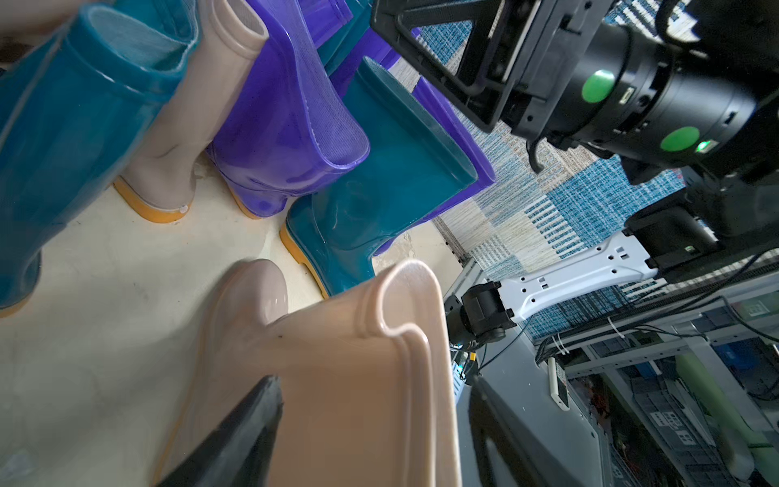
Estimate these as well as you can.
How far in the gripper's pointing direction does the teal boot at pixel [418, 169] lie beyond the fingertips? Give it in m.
0.231m ahead.

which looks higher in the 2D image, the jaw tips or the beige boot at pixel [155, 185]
In the 2D image, the beige boot at pixel [155, 185] appears higher than the jaw tips.

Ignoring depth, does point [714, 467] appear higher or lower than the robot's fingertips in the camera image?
In the camera image, point [714, 467] appears lower than the robot's fingertips.

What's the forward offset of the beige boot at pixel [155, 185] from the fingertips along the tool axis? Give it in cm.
Estimated 23.1cm.

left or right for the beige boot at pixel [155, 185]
The answer is left.

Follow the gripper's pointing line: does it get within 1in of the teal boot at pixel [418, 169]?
nope

